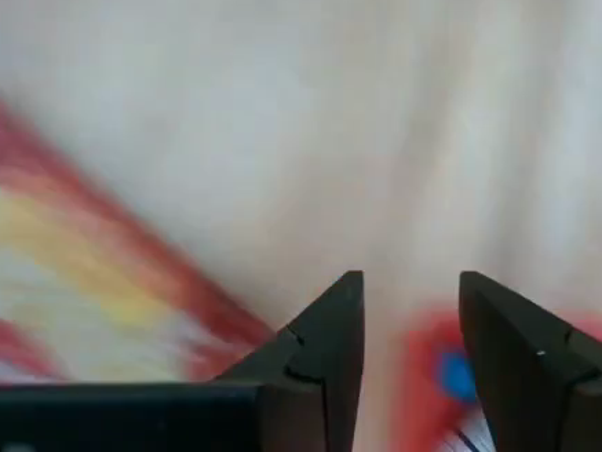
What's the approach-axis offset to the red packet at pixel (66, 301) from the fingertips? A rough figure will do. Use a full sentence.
Along the gripper's pointing direction, the red packet at pixel (66, 301) lies ahead of the fingertips by 1 in.
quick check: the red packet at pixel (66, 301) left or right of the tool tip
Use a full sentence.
Aligning the TCP with the red packet at pixel (66, 301) requires a shift to the left.
